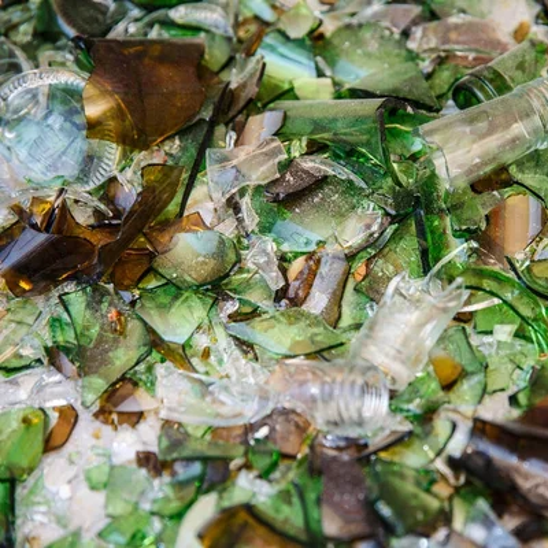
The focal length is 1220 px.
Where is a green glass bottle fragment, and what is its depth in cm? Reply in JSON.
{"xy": [288, 333], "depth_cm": 53.2}
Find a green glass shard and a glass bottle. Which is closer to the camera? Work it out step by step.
Green glass shard: pixel (313, 214), depth ~ 56.3 cm
Glass bottle: pixel (289, 389), depth ~ 50.7 cm
Comparison: 50.7 < 56.3
Closer: glass bottle
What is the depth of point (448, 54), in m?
0.635
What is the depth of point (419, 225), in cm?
55.5
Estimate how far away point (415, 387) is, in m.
0.515
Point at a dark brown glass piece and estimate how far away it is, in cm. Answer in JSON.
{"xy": [541, 473], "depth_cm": 47.9}
